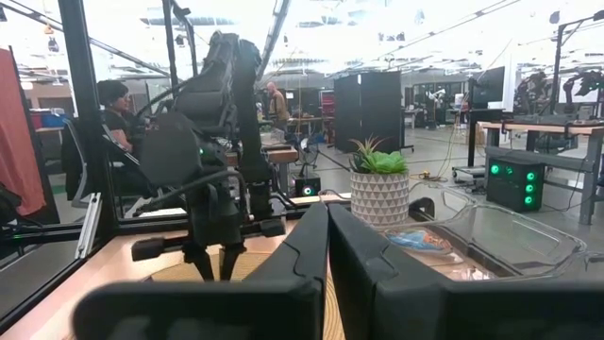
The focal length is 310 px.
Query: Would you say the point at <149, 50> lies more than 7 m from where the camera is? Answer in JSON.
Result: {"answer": false}
